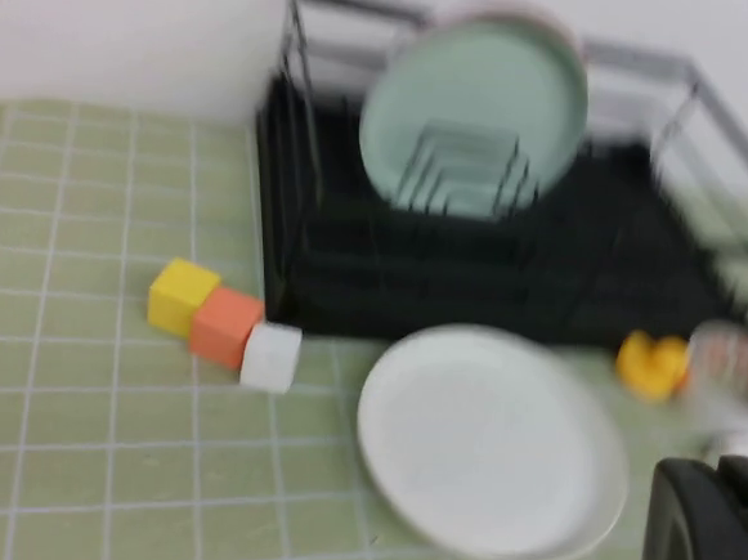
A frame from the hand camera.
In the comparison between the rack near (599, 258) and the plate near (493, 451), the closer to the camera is the plate.
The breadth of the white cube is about 3.5 centimeters.
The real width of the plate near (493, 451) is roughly 18.8 centimeters.
